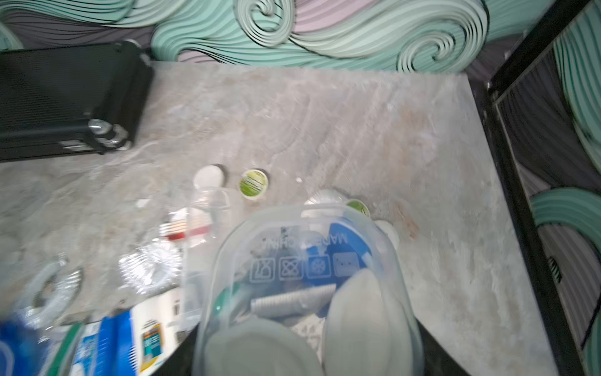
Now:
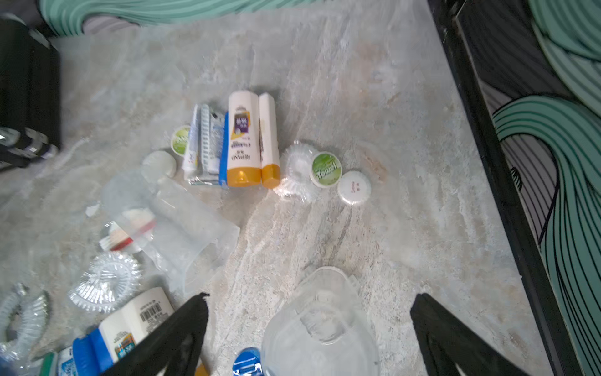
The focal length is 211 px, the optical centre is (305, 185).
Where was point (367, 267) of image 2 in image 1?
hidden
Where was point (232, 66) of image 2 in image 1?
[289, 107]
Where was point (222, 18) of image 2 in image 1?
[288, 69]
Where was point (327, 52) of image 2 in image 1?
[374, 112]
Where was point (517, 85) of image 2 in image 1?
[557, 175]
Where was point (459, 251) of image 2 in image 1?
[490, 333]
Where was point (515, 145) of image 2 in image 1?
[555, 234]
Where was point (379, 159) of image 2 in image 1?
[412, 216]
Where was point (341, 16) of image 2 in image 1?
[390, 85]
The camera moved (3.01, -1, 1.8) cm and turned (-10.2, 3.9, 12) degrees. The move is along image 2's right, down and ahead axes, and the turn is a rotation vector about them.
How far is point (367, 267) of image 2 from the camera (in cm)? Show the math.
Match in image 1: hidden, so can't triangulate
Estimated depth ≈ 27.4 cm
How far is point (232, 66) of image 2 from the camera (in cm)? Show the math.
Match in image 1: (289, 107)
Lens distortion: small, but non-square pixels can throw off triangulation
Estimated depth ≈ 35.7 cm
